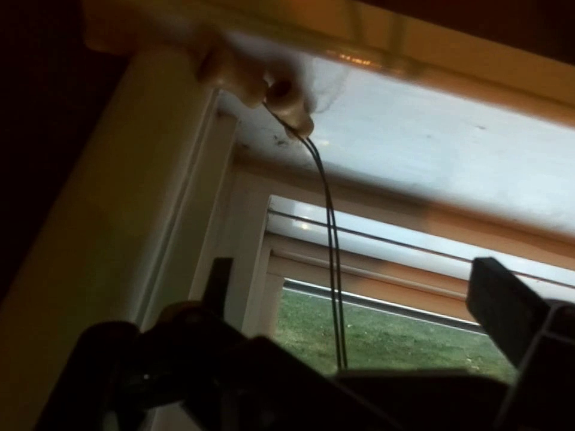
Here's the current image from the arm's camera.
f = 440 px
How far does the point at 454,126 sit from point 560,269? Answer: 0.14 m
Check: point 3,413 nearer than 0.29 m to camera? Answer: yes
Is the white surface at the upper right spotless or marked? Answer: It is marked with some small dark specks and smudges.
please estimate depth for the point at 454,126 Answer: 0.23 m
camera to point 560,269 distance pls Answer: 0.30 m
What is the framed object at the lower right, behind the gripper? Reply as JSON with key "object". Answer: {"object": "window"}
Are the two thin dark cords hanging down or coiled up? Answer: The two cords are hanging down.
